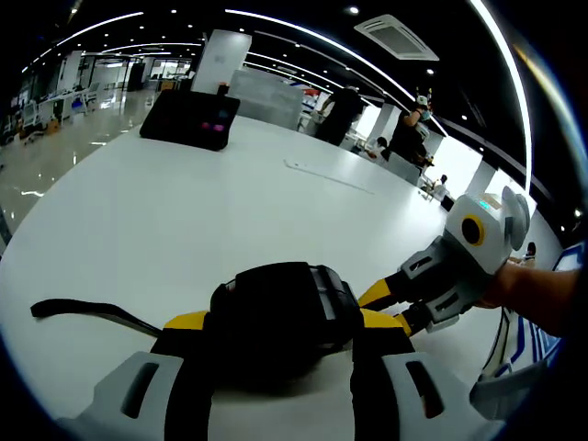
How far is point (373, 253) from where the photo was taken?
0.300 metres

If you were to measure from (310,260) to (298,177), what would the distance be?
25.3cm

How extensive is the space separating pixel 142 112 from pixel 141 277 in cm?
462.7

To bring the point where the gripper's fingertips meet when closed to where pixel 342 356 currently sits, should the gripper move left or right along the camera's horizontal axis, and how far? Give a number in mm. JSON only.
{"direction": "right", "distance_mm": 45}

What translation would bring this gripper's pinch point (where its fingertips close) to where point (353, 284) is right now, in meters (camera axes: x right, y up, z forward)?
(0.076, -0.018, 0.109)

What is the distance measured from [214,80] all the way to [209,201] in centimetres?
419.3

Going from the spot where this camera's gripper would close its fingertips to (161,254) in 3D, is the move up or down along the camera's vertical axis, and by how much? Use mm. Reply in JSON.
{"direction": "up", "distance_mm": 27}

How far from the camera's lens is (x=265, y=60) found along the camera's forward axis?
15.167 ft

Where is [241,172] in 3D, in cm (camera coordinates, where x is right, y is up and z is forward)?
(-9.2, 9.8, 35.8)

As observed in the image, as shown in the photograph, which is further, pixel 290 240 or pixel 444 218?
pixel 444 218

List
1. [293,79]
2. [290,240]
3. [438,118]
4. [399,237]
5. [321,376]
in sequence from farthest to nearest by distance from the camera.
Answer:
[293,79] > [438,118] > [399,237] > [290,240] > [321,376]

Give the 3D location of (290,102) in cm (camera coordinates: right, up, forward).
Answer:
(1.0, 72.8, 101.2)

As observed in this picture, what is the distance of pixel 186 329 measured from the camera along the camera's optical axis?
75mm

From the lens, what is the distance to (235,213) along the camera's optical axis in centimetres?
25.3

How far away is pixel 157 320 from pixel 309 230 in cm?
22.8

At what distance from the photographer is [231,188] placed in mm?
298

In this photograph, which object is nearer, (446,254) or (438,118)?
(446,254)

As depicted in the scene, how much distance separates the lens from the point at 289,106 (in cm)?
102.0

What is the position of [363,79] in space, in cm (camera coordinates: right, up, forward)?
(214.1, 413.6, 416.2)

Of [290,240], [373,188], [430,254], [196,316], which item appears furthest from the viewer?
[373,188]

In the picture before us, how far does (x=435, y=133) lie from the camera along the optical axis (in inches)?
177.75

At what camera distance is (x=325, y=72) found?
15.674 feet

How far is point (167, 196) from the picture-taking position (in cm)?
22.6

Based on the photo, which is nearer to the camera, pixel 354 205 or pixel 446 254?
pixel 446 254

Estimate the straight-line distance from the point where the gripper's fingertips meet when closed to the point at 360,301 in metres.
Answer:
0.087

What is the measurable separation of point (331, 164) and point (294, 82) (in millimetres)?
6519

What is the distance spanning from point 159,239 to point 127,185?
132 millimetres
